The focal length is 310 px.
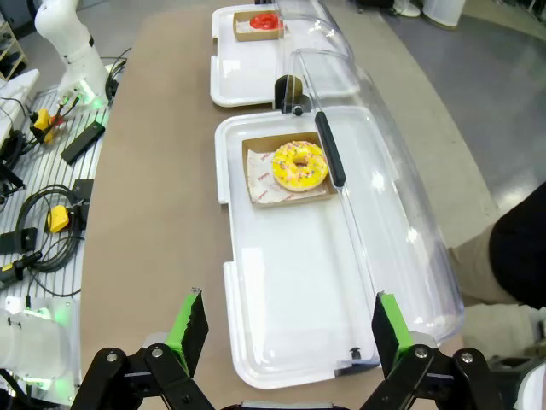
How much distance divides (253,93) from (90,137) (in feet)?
1.640

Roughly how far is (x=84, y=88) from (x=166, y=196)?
23.54 inches

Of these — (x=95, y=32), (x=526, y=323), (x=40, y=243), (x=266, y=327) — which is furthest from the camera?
(x=95, y=32)

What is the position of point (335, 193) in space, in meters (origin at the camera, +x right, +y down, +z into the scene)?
(0.095, -0.028, 0.472)

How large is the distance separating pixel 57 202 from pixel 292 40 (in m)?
0.681

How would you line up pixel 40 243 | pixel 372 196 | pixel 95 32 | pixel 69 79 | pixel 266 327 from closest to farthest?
pixel 372 196
pixel 266 327
pixel 40 243
pixel 69 79
pixel 95 32

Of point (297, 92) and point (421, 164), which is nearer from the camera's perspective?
point (297, 92)

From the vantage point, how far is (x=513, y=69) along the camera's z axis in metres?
2.187

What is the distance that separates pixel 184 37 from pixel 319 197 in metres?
0.624

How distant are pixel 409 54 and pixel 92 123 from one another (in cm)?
233.5

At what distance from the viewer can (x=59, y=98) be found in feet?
2.590

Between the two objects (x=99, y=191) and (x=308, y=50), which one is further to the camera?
(x=99, y=191)

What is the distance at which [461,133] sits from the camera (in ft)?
5.722

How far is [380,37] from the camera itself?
2.220 metres

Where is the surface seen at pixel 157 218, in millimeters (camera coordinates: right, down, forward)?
(-194, 11, 494)

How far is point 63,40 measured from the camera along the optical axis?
0.619 metres

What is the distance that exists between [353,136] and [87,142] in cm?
74.8

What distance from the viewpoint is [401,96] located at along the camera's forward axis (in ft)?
6.142

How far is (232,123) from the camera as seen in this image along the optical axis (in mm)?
550

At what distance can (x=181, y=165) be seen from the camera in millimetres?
542

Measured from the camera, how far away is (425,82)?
1956mm

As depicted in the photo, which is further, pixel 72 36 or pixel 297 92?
pixel 72 36

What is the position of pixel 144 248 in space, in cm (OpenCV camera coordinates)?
(-20.8, 5.9, 47.0)
